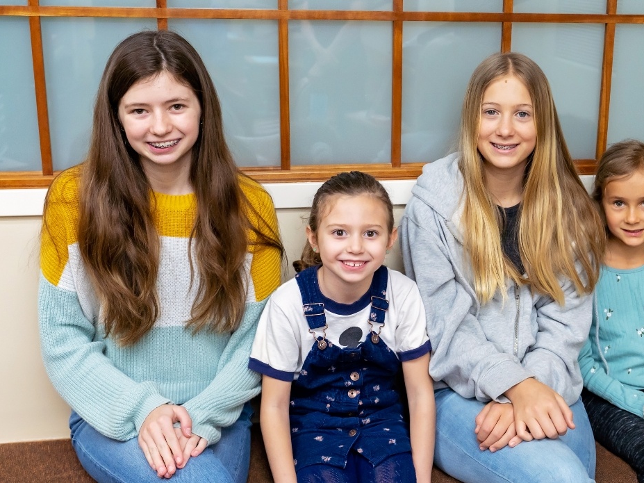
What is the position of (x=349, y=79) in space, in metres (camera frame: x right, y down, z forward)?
(0.07, -0.41, 1.95)

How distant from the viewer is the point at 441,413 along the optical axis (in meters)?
1.74

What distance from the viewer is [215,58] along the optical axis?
6.17 ft

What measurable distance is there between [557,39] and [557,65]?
66mm

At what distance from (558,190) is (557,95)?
370 mm

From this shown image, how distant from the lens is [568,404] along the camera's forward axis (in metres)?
1.77

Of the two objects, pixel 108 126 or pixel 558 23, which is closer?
pixel 108 126

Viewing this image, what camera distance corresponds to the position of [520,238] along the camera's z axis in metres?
1.79

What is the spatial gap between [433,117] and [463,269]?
460 mm

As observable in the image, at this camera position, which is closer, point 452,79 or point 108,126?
point 108,126

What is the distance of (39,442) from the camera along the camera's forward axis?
1.95 meters

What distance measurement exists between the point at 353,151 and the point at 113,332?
2.46ft

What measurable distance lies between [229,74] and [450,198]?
0.62m

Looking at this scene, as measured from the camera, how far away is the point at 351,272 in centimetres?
158

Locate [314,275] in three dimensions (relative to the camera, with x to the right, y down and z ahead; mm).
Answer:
(-16, 75, 1691)

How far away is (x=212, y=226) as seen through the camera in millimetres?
1703

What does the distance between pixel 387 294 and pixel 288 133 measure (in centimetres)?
51

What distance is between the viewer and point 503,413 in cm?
162

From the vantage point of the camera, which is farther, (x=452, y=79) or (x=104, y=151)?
(x=452, y=79)

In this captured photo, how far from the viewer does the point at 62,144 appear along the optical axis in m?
1.89

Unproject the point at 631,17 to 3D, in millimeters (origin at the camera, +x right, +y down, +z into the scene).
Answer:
(818, -591, 1993)
